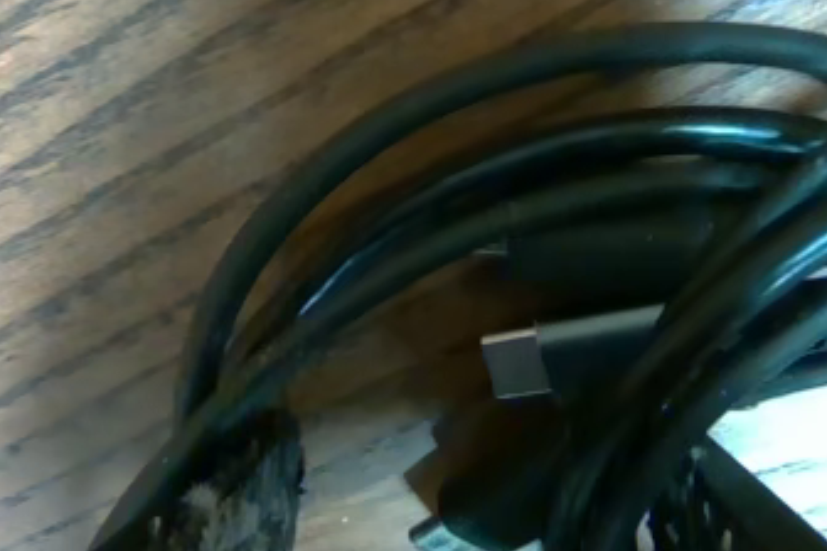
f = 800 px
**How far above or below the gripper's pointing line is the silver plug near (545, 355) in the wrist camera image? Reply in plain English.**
Jog 1.6 centimetres up.

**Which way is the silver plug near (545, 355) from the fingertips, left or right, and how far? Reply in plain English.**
Just about 0.7 centimetres to the right.

